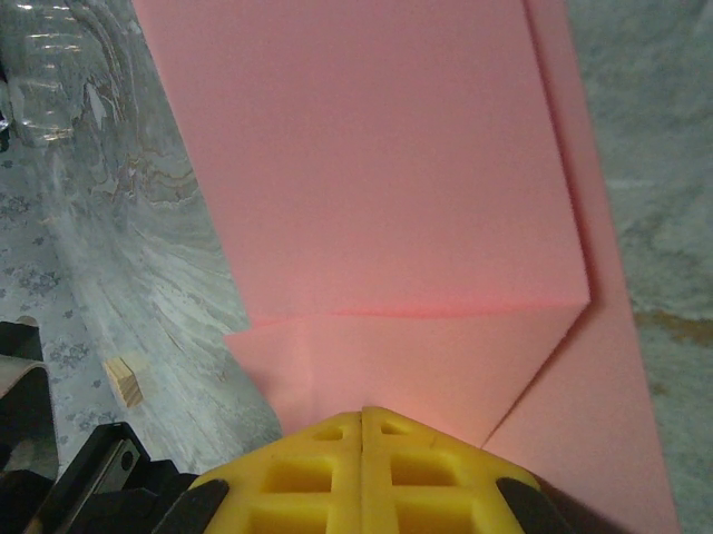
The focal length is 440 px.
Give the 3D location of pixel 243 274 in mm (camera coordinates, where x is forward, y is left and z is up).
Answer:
(121, 32, -2)

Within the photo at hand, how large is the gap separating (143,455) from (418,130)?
15.5cm

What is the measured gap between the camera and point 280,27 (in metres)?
0.075

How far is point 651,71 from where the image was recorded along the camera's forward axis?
0.038 metres

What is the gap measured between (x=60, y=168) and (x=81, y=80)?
0.535 ft

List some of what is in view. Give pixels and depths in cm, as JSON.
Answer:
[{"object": "paper", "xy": [368, 167], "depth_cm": 7.0}, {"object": "small tan block", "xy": [125, 381], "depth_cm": 37.9}]

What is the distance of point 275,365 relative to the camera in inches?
4.82

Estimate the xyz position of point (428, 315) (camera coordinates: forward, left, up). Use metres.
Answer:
(0.070, -0.011, -0.008)

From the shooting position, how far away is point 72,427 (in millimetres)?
638

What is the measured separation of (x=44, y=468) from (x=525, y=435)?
113 mm

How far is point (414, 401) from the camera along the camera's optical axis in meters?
0.080

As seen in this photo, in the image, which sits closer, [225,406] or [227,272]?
[227,272]

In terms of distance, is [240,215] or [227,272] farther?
[227,272]

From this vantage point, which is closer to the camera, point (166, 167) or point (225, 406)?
point (166, 167)

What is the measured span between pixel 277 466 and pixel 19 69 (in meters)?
0.383

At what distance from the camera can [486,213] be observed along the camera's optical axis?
0.183 feet

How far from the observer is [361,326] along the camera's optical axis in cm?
8.5

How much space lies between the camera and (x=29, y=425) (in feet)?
0.310
